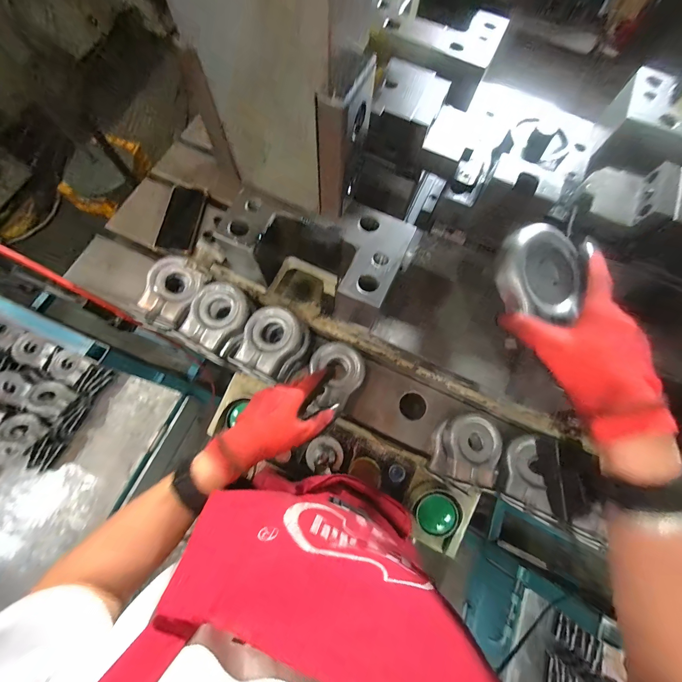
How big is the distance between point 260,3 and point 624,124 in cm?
63.3

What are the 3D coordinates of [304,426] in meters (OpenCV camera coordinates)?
(-0.043, 0.101, 0.367)

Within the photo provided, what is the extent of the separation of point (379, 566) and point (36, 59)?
226.3 centimetres

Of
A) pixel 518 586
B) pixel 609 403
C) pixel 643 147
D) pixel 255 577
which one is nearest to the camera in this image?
pixel 255 577

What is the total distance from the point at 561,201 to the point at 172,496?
64.7 cm

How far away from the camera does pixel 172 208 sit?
2.175ft

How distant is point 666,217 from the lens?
0.396m

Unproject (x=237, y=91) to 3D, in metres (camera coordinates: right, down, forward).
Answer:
(-0.067, -0.161, 0.201)

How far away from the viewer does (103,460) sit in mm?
882

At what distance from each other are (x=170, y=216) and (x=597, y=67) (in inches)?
96.97

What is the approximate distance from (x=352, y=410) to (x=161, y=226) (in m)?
0.549

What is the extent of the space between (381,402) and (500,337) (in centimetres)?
23.1

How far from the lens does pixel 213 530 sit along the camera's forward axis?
23.0 centimetres

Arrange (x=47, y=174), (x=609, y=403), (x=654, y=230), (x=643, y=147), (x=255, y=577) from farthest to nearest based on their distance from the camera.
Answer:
1. (x=47, y=174)
2. (x=643, y=147)
3. (x=654, y=230)
4. (x=609, y=403)
5. (x=255, y=577)

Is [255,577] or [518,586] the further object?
[518,586]

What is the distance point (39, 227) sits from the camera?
1.783m

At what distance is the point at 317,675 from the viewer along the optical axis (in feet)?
0.545

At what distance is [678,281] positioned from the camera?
423 millimetres

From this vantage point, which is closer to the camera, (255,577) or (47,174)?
(255,577)

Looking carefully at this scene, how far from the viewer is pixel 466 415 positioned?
0.550 m

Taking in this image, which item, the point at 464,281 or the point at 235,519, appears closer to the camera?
the point at 235,519

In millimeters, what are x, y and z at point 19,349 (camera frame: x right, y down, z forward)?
(-899, 25, 871)

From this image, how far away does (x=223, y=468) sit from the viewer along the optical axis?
33.5cm
